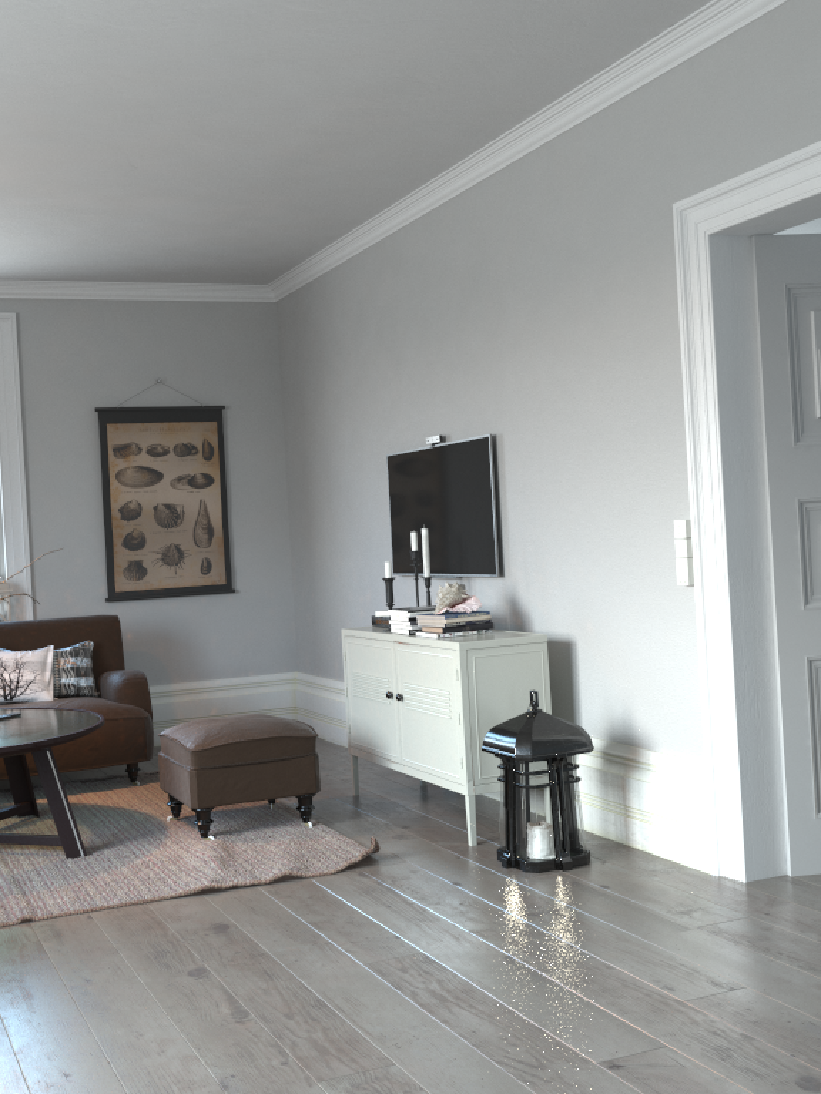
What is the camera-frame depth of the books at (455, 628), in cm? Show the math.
Opposite edges: (419, 632), (493, 627)
Real span across the line of sight ≈ 29.8 cm
Span in pixels = √((493 − 419)² + (632 − 627)²) = 74 px
Focal length ≈ 1260 px
Depth = focal length × real span / span in pixels = 1260 × 29.8 / 74 = 507.4 cm
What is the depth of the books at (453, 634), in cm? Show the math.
Opposite edges: (414, 634), (490, 634)
Real span across the line of sight ≈ 30.7 cm
Span in pixels = 490 − 414 = 76 px
Depth = focal length × real span / span in pixels = 1260 × 30.7 / 76 = 509.0 cm
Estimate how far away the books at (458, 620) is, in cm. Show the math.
Opposite edges: (417, 620), (491, 619)
Real span across the line of sight ≈ 29.8 cm
Span in pixels = √((491 − 417)² + (620 − 619)²) = 74 px
Depth = focal length × real span / span in pixels = 1260 × 29.8 / 74 = 507.4 cm
